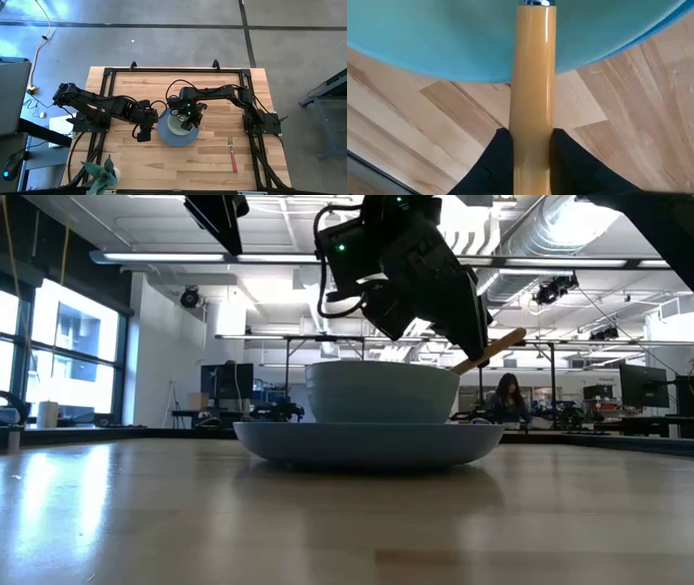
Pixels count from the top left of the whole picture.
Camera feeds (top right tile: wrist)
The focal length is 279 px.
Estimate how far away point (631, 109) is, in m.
0.220
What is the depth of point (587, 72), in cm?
20.0
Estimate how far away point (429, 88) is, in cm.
24.0
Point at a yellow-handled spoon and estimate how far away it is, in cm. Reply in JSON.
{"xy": [535, 61], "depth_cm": 9.3}
